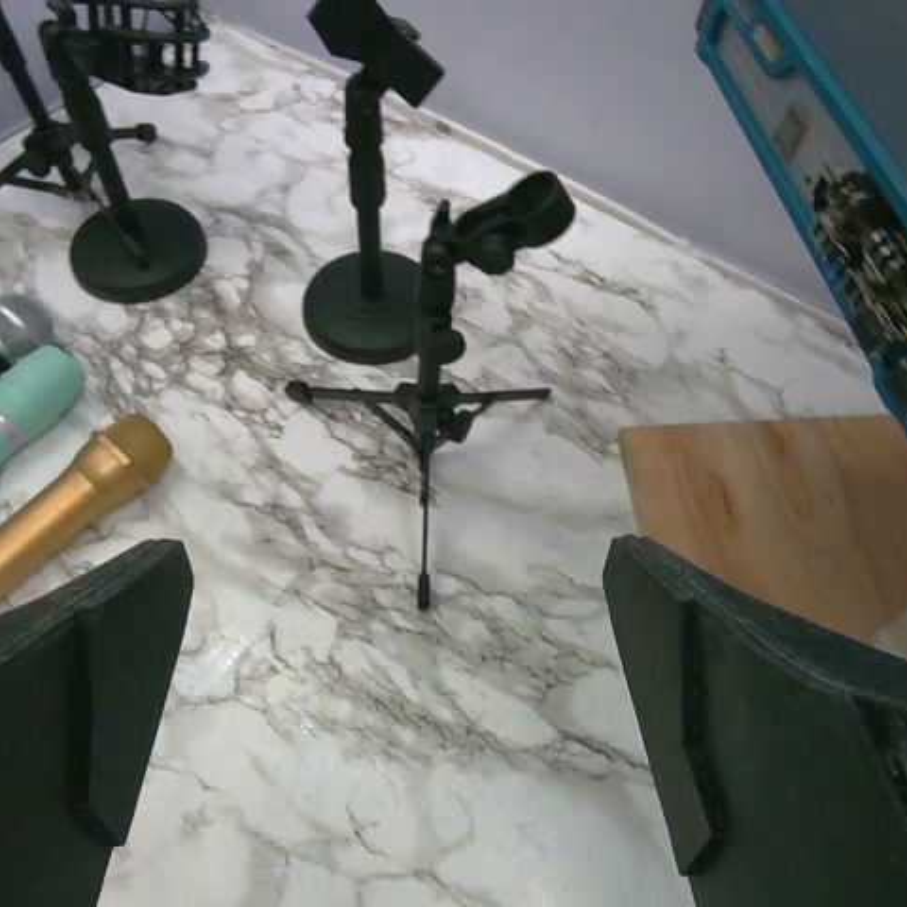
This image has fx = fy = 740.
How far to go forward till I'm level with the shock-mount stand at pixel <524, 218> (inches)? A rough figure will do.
The shock-mount stand at pixel <524, 218> is 8 in ahead.
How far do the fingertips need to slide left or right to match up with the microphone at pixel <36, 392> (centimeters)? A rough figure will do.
Around 25 cm to the left.
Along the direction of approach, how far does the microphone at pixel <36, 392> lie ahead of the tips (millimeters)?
The microphone at pixel <36, 392>: 274 mm.
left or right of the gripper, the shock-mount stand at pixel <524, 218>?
The answer is right.
